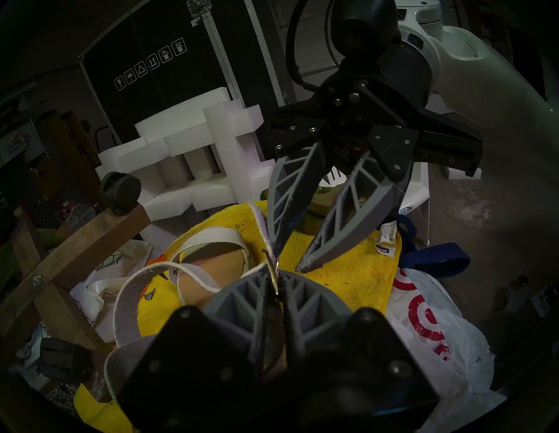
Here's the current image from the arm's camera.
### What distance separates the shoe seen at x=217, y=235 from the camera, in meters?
0.226 m

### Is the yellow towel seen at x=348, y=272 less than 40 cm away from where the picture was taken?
Yes

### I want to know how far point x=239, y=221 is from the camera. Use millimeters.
318 mm

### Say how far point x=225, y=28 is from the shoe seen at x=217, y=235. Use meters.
1.061 m

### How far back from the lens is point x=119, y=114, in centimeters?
110.1 cm

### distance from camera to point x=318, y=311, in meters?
0.088 m

